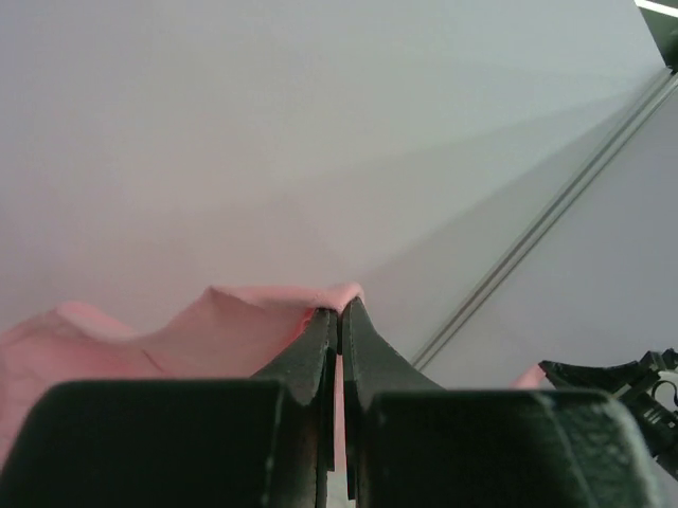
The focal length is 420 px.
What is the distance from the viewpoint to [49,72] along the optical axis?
313mm

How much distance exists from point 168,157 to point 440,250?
0.48m

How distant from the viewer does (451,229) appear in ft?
2.31

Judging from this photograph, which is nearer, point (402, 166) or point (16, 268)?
point (16, 268)

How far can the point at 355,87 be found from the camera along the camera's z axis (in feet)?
1.46

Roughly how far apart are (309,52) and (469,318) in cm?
68.9

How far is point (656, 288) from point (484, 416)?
2.713ft

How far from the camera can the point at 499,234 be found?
0.79 meters

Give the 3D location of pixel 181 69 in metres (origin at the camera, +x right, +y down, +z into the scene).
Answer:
(-0.140, -0.160, 0.353)

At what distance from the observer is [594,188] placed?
0.77 metres

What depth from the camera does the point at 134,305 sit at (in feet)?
1.63

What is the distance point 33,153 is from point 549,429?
0.43 metres

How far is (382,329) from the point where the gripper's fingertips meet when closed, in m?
0.69

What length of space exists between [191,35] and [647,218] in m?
0.75

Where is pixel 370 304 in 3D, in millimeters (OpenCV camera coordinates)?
(45, 87, 742)

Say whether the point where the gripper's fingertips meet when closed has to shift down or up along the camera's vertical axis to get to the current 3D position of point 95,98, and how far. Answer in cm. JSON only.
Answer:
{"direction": "up", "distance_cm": 14.8}

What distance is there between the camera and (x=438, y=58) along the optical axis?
471 mm

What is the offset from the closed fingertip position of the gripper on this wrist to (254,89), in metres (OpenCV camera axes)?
(-0.085, -0.178, 0.246)

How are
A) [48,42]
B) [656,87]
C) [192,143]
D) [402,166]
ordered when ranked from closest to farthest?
[48,42], [192,143], [402,166], [656,87]

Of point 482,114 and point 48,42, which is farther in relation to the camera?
point 482,114

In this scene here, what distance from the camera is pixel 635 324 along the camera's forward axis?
697 mm

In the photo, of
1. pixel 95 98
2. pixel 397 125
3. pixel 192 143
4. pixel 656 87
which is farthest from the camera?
pixel 656 87

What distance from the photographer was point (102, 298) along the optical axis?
470 mm

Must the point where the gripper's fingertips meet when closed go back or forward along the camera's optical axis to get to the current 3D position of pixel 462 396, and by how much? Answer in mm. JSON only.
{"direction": "back", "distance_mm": 116}

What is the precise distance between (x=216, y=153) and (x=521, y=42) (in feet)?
1.30

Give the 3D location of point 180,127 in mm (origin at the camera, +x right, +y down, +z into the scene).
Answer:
(-154, -120, 386)

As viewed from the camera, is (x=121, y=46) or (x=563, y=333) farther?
(x=563, y=333)
